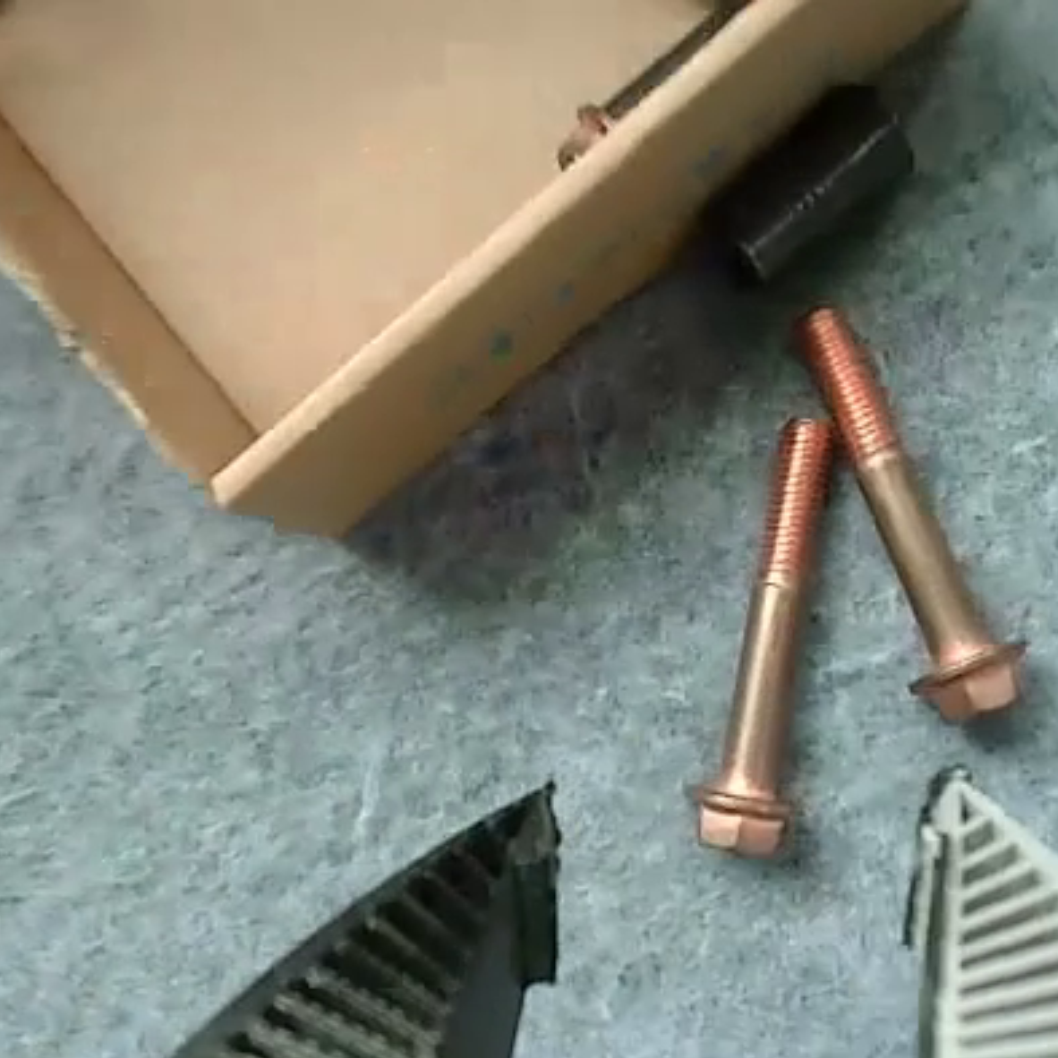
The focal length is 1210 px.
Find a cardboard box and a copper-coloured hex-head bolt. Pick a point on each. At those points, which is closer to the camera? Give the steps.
Cardboard box: at (299, 221), depth: about 22.6 cm
Copper-coloured hex-head bolt: at (978, 672), depth: about 19.6 cm
Comparison: 19.6 < 22.6
Closer: copper-coloured hex-head bolt
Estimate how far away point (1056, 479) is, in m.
0.209
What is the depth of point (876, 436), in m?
0.205
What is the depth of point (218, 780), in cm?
22.6
